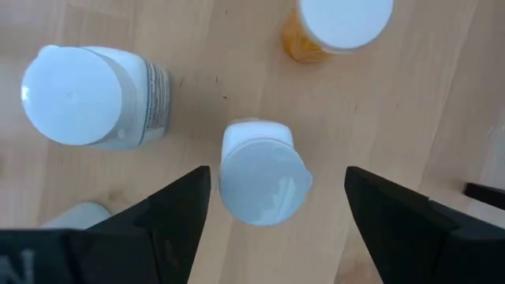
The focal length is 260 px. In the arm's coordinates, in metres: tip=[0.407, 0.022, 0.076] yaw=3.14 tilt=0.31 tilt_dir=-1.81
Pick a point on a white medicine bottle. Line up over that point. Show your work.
White medicine bottle: pixel (260, 181)
Spot straight below the gripper: (276, 185)
Gap right in the image ~ -0.007 m
Gap up in the image ~ 0.002 m
Image right, in the arm's axes = (cos(yaw), sin(yaw)) = (cos(3.14), sin(3.14)) = (-1.000, 0.002)
Image up, in the arm's axes = (-sin(yaw), cos(yaw)) = (-0.002, -1.000)
Move = gap right * image right + gap up * image up = -0.007 * (-1.000, 0.002) + 0.002 * (-0.002, -1.000) = (0.007, -0.002) m
Target = tip + move = (0.407, 0.022) + (0.007, -0.002) = (0.414, 0.020) m
Distance to move = sqrt(0.007**2 + (-0.002)**2) = 0.007 m
Lined up before the move (within 0.02 m)? 0.007 < 0.02, so yes
